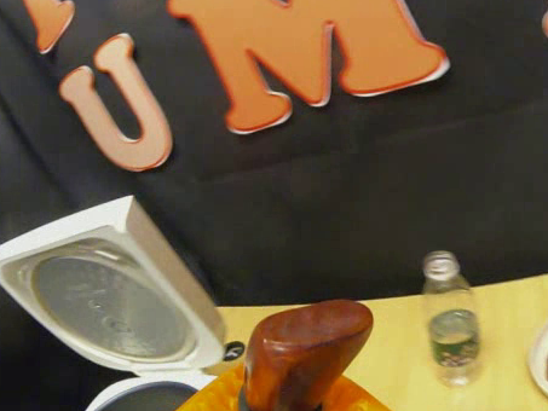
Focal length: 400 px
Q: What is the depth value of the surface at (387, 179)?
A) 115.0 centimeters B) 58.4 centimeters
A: B
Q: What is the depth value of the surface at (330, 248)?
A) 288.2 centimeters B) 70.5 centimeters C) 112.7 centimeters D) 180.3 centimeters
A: B
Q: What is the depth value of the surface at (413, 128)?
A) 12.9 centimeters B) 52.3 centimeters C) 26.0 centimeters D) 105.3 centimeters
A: B
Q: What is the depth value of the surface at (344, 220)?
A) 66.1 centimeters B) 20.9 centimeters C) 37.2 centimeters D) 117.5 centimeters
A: A
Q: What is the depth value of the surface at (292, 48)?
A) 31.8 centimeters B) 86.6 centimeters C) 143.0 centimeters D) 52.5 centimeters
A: D
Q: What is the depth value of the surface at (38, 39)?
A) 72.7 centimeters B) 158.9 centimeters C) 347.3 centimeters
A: A
